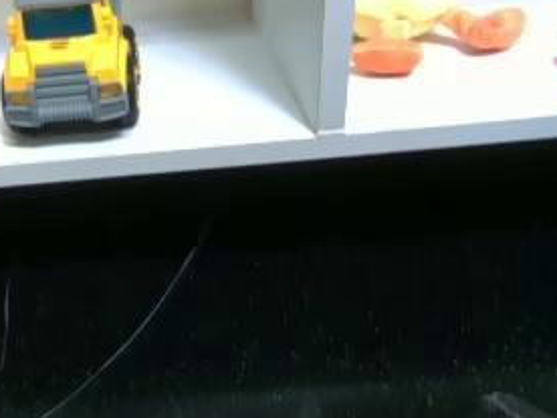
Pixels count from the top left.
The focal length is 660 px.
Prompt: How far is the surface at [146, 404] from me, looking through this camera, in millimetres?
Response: 290 mm

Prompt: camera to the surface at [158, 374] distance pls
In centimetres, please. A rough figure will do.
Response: 31 cm

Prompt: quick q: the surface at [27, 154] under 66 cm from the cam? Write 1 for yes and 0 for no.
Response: 1

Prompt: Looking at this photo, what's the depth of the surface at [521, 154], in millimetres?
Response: 500 mm

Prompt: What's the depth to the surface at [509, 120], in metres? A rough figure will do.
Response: 0.34 m

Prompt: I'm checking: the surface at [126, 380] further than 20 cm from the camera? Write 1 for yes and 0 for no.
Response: 1

